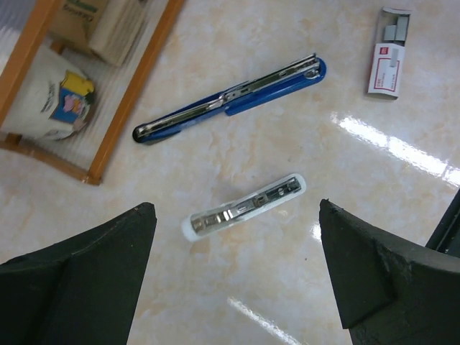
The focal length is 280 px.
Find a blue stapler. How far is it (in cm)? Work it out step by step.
Location: (305, 72)
Edge pixels: (135, 141), (324, 64)
Size in the image = √((324 − 135)² + (141 − 64)²) = 204 px
True size ≈ 28.9 cm
Depth = focal length × true size ÷ size in the image = 280 × 28.9 ÷ 204 = 39.7 cm
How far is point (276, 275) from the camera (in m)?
0.37
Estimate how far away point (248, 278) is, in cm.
37.8
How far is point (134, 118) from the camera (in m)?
0.44
